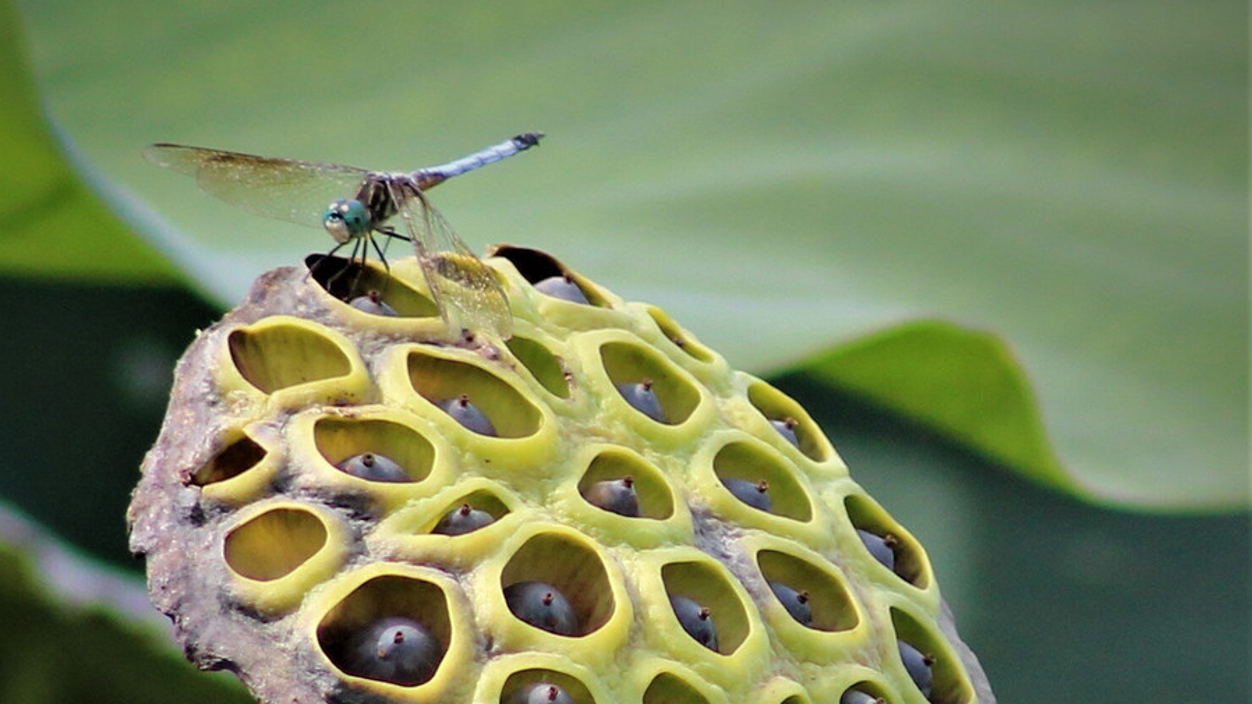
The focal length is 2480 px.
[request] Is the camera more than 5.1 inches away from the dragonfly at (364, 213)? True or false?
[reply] true
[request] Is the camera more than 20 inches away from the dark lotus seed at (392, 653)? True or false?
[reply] false
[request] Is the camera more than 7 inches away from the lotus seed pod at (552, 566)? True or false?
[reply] true
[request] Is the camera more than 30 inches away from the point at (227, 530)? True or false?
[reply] false
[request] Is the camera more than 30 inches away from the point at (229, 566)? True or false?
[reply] false
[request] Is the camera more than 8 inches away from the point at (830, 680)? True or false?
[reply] true
